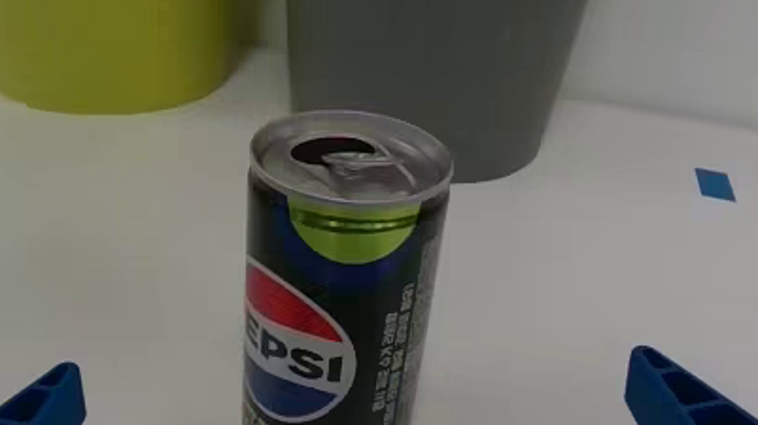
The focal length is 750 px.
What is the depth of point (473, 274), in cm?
32.7
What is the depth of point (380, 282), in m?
0.179
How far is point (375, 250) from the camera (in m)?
0.174
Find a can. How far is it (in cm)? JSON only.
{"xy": [344, 238], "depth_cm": 17.2}
